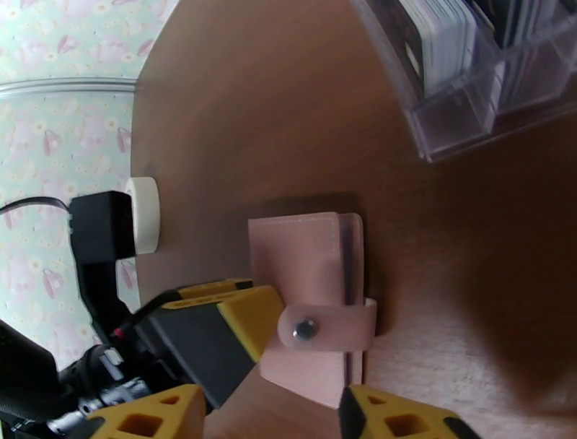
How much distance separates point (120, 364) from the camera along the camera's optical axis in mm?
133

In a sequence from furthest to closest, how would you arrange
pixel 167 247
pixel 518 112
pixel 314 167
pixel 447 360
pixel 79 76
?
1. pixel 79 76
2. pixel 167 247
3. pixel 314 167
4. pixel 447 360
5. pixel 518 112

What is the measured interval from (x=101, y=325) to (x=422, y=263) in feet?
0.57

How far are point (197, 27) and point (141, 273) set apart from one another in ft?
1.46

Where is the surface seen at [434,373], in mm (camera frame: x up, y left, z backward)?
(-62, -69, -116)

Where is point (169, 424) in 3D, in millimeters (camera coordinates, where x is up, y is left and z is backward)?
(-47, 29, -62)

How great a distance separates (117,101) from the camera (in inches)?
23.70

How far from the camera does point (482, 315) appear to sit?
0.10 meters

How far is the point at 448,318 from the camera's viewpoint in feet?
0.37

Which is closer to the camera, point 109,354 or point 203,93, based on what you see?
point 109,354

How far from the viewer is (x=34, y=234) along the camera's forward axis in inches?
18.68

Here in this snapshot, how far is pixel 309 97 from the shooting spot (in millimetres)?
165

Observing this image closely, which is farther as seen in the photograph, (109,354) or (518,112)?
(109,354)

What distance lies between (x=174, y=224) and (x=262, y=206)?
190 mm

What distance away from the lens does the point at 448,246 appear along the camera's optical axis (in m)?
0.11

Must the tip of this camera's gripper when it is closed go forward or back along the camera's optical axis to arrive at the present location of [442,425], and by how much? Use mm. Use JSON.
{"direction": "back", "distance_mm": 32}

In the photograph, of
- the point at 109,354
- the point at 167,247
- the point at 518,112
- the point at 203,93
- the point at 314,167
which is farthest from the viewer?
the point at 167,247

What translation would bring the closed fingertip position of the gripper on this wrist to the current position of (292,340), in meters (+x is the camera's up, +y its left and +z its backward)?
(-0.001, -0.002, -0.053)

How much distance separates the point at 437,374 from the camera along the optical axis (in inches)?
4.51

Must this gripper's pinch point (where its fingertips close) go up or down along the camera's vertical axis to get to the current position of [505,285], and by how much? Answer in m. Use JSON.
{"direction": "up", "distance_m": 0.031}

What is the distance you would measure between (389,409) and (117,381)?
14.6cm

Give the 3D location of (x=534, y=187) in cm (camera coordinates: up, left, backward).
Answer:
(1.9, -9.2, -7.9)

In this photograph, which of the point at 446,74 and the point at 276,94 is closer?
the point at 446,74

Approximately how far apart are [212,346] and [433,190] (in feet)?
0.40

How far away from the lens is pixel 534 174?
78 mm

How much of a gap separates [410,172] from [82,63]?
0.71 meters

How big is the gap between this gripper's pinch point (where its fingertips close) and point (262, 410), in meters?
0.18
